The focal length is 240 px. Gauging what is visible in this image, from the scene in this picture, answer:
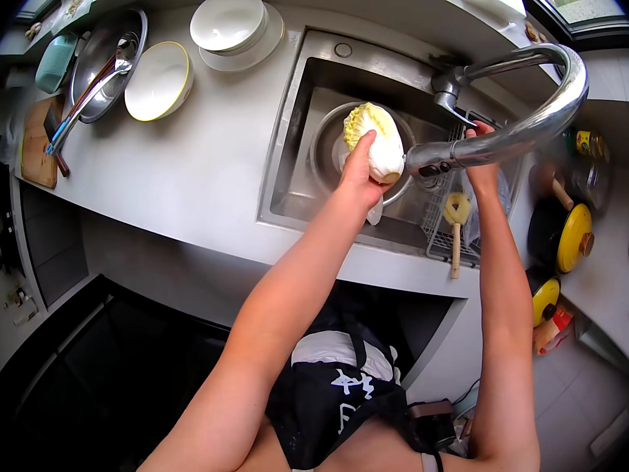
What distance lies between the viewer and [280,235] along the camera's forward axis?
528 millimetres

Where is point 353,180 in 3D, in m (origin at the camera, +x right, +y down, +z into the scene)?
(0.059, -0.085, 0.359)

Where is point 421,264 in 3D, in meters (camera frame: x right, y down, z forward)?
(0.262, 0.071, 0.553)

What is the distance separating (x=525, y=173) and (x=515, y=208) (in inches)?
4.15

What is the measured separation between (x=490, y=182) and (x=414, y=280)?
0.309m

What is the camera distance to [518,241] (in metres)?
0.536

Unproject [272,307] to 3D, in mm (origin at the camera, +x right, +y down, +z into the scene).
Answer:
(-50, 84, 274)

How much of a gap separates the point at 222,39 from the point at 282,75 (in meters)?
0.155

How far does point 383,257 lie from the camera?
1.772 feet

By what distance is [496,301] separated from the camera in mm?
266

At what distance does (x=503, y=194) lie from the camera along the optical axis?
1.618 feet

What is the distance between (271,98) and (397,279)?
49.1 cm

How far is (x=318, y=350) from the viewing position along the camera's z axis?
0.452 metres

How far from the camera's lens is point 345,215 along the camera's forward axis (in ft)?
1.121

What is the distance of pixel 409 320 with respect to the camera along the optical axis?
42.08 inches

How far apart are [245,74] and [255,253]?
39.7 cm

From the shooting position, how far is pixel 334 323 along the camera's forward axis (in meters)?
0.554
